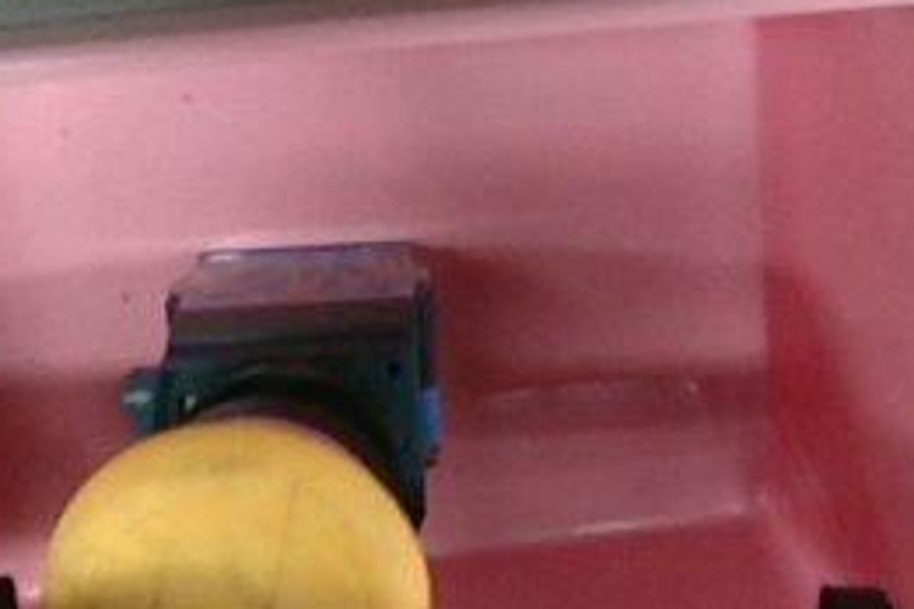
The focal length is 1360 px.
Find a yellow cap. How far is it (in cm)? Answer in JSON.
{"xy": [236, 575], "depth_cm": 13.2}
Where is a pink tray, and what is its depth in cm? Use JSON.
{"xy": [702, 201], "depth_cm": 21.7}
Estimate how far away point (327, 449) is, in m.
0.137
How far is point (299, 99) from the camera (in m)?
0.205
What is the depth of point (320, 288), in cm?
18.5
